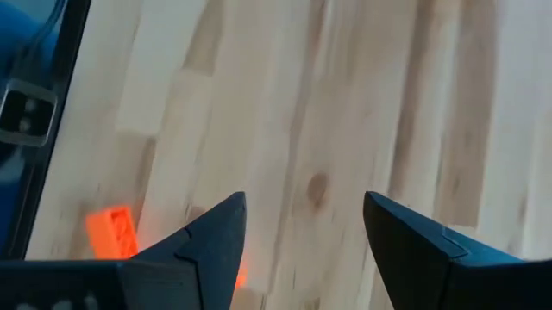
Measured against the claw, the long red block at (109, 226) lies left.
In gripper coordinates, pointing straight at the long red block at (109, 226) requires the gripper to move down.
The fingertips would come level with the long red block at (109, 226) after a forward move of 9.3cm.
